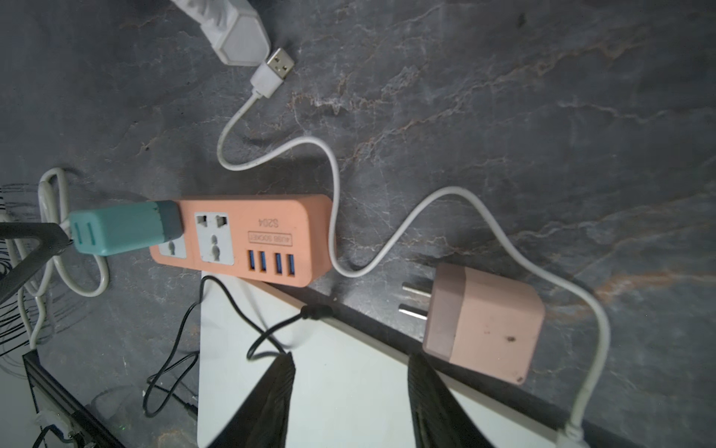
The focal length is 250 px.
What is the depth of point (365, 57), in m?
0.14
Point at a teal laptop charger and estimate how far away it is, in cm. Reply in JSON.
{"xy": [110, 230], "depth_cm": 14.5}
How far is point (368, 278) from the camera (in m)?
0.16
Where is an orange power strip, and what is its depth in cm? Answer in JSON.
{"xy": [250, 237], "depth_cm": 15.9}
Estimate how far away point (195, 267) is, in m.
0.19
